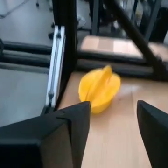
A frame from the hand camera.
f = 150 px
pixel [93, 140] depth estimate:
24.6 centimeters
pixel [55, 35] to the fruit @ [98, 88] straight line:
14.1 centimeters
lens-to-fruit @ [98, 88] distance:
26.5 centimeters
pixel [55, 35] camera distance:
30.8 centimeters
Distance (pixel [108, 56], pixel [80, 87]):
15.8 centimeters
